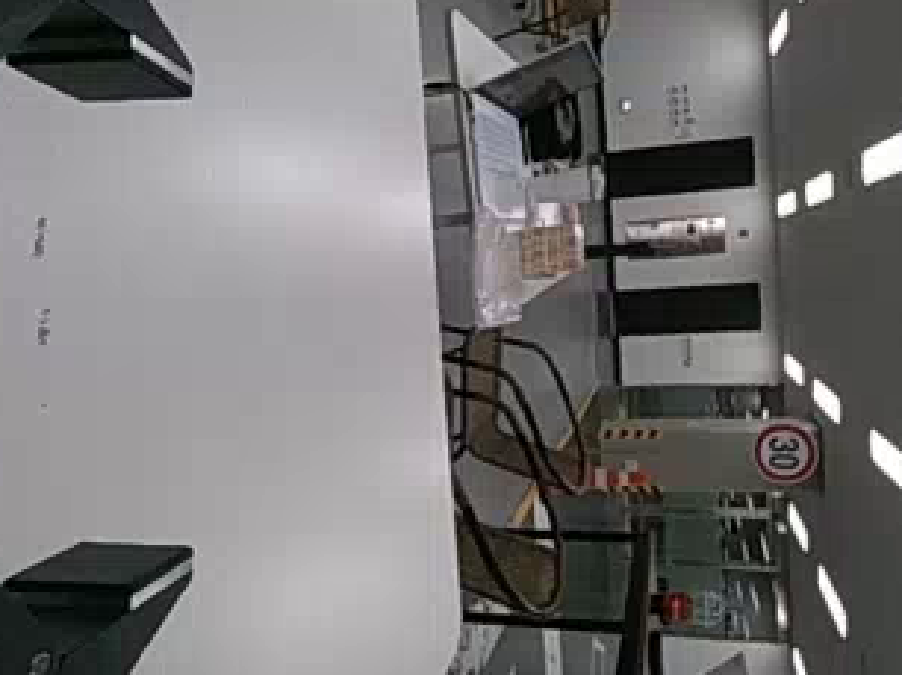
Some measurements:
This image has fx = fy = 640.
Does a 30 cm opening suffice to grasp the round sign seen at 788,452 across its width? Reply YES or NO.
NO.
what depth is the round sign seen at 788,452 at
About 462 cm.
